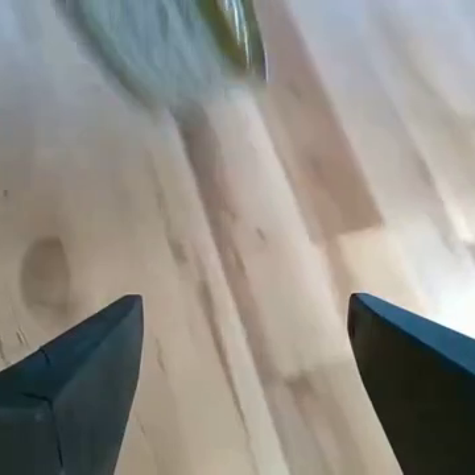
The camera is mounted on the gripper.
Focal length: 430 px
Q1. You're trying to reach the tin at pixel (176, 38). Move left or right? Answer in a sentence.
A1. To line up with the tin at pixel (176, 38), the gripper must shift left.

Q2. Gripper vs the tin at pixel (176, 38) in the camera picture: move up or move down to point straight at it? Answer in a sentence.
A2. In the camera picture, the vertical way to aim at the tin at pixel (176, 38) is up.

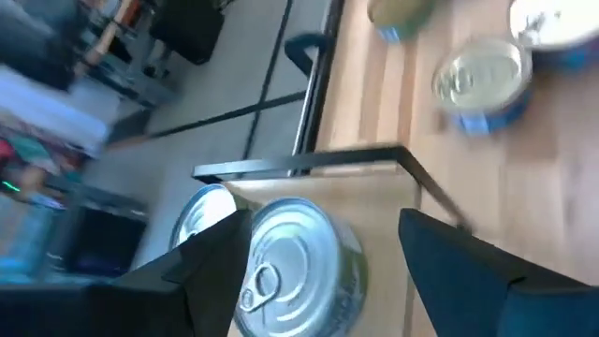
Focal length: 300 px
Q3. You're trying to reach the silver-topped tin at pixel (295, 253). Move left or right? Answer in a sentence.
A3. To line up with the silver-topped tin at pixel (295, 253), the gripper must shift left.

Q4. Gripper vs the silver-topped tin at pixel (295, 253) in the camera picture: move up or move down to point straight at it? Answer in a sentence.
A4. In the camera picture, the vertical way to aim at the silver-topped tin at pixel (295, 253) is down.

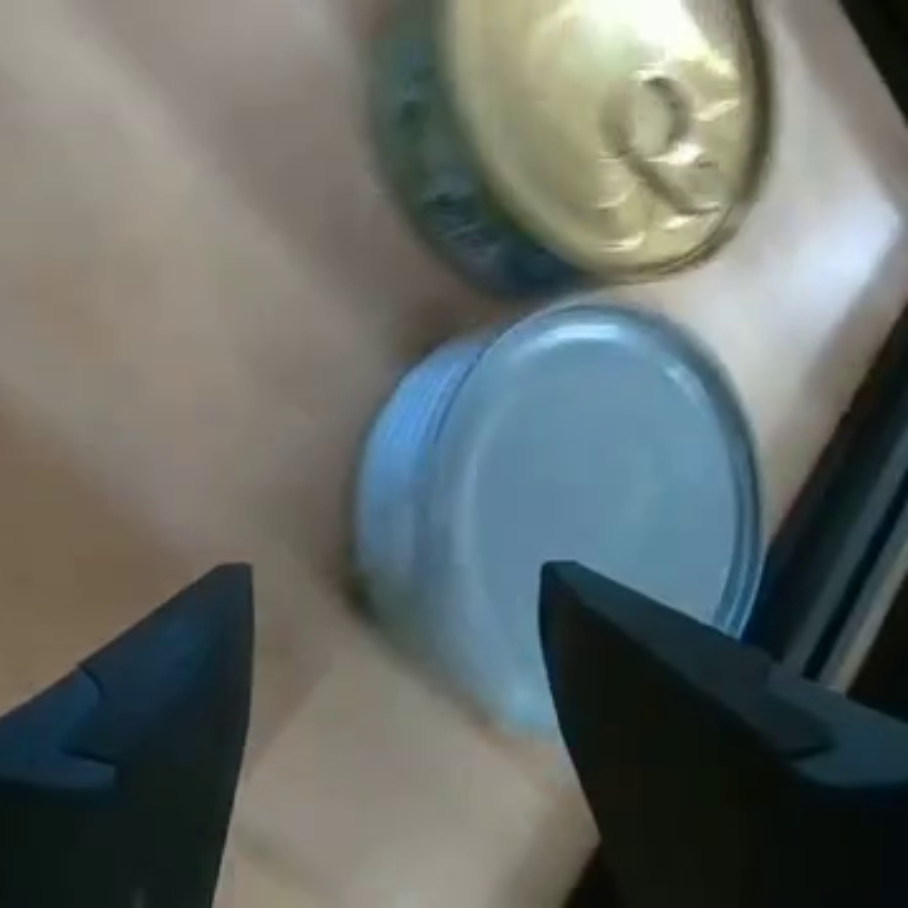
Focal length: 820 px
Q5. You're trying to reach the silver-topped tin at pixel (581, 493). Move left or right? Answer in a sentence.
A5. To line up with the silver-topped tin at pixel (581, 493), the gripper must shift right.

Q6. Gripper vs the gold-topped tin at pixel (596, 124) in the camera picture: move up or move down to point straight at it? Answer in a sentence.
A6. In the camera picture, the vertical way to aim at the gold-topped tin at pixel (596, 124) is up.

